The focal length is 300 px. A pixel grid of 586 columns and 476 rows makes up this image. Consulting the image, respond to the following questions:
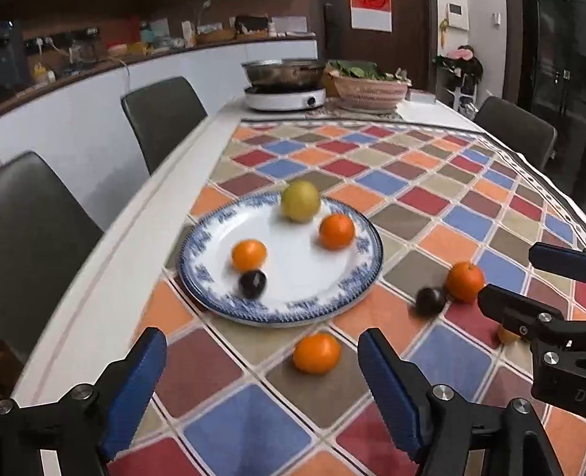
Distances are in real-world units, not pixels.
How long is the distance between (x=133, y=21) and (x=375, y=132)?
2095mm

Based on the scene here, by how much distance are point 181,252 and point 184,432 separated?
0.193 m

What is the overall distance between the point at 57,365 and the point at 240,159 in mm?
453

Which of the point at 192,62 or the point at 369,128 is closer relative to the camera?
the point at 369,128

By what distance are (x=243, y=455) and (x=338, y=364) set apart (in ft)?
0.332

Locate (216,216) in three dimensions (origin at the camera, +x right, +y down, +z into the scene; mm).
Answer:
(-97, -28, 373)

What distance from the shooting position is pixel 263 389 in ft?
0.672

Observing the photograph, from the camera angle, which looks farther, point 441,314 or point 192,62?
point 192,62

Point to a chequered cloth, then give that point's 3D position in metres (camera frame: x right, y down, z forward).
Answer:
[389,174], at (0.162, -0.106, 0.484)

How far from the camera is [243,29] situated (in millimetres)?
1709

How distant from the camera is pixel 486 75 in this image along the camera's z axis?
1.618m

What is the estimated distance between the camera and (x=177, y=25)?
1.723 meters

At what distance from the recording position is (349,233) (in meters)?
0.318

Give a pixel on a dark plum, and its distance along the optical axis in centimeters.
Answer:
(251,283), 26.4 centimeters

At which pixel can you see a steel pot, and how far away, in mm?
(283, 88), 791 mm

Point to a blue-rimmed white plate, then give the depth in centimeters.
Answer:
(314, 306), 25.5 centimeters

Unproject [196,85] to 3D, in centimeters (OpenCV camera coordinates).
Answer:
(-62.1, -103.6, 177.4)

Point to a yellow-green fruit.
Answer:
[301,201]

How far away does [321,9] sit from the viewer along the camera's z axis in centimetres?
180.3

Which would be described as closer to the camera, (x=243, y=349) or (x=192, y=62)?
(x=243, y=349)

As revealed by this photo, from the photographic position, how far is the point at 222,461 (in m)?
0.157

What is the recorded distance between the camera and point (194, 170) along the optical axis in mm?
520
